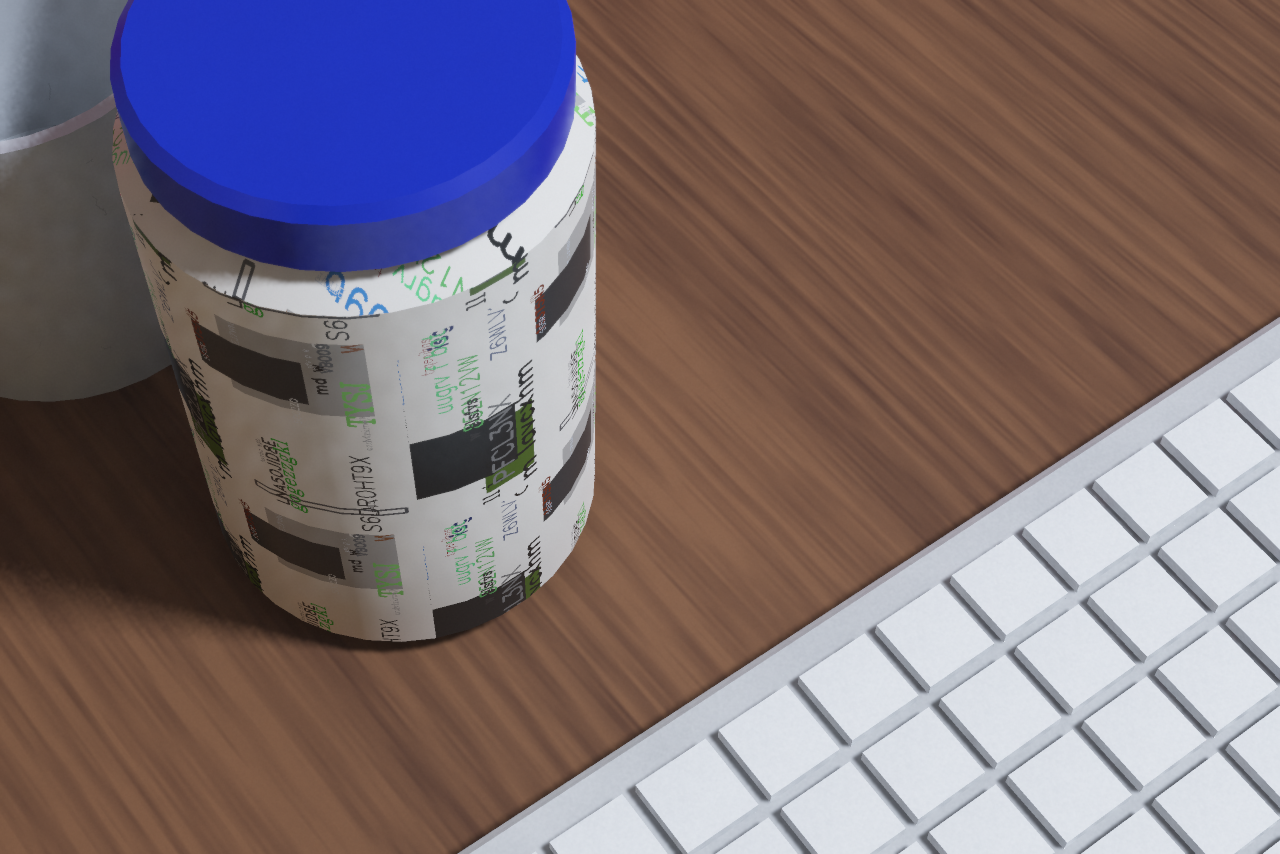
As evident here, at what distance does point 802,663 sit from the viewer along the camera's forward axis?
38.7cm

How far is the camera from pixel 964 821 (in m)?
0.366

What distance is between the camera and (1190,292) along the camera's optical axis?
45.5 centimetres

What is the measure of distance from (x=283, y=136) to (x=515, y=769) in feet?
0.469

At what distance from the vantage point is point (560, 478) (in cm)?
38.0

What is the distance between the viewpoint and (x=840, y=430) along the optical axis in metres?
0.433

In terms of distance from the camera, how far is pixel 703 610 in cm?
40.8

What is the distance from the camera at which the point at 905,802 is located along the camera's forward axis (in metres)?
0.368

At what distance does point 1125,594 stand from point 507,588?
0.120 metres

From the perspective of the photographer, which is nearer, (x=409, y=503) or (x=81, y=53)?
(x=409, y=503)

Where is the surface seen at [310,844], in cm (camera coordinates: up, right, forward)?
(-7.8, -6.2, 37.9)

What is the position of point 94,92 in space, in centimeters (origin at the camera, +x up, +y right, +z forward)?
(7.7, -12.5, 46.3)

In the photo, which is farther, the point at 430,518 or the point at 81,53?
the point at 81,53

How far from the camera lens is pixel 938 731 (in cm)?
37.6

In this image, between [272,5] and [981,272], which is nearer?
[272,5]

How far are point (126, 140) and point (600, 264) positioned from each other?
16.2cm

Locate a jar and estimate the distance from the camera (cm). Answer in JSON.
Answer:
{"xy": [372, 290], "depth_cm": 30.7}

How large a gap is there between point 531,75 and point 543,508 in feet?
0.328
